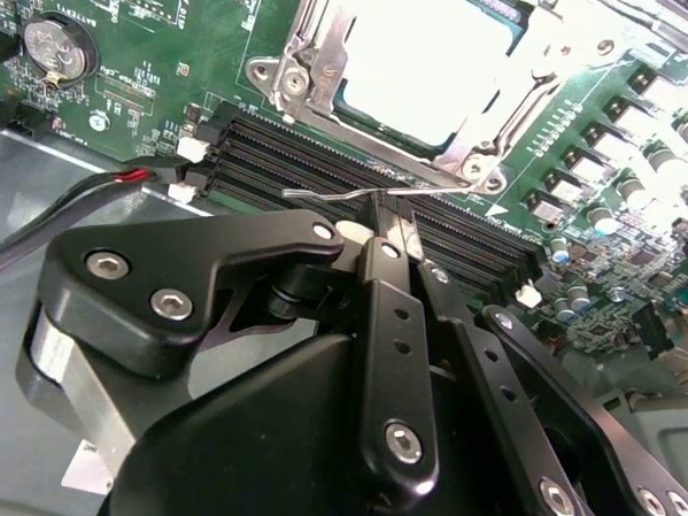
> The surface at 339,251 and the surface at 290,380: which one is nearer to the camera?
The surface at 290,380.
> What is the distance between the camera and the surface at 678,184?
Roughly 16.3 centimetres.
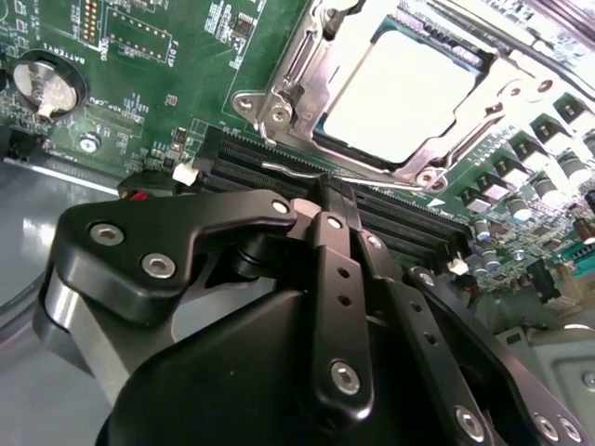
> The surface at 381,307 and the surface at 43,160: which one is nearer to the camera?
The surface at 381,307.
> What is the distance between the camera and the surface at 193,44?
Roughly 12.2 centimetres.
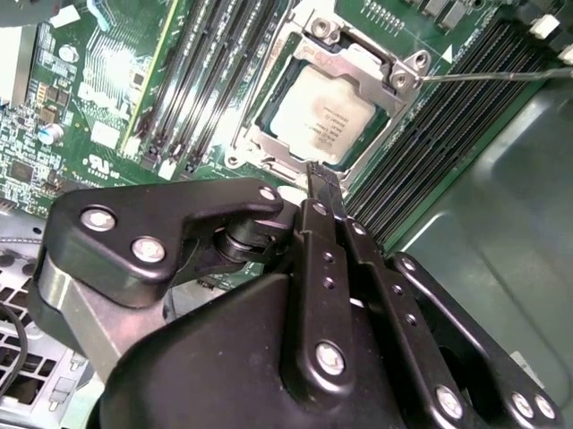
> The surface at 357,403 and the surface at 18,263: which one is nearer to the camera?
The surface at 357,403.
> What is the distance between the camera and the surface at 532,94?
Roughly 18.1 centimetres.
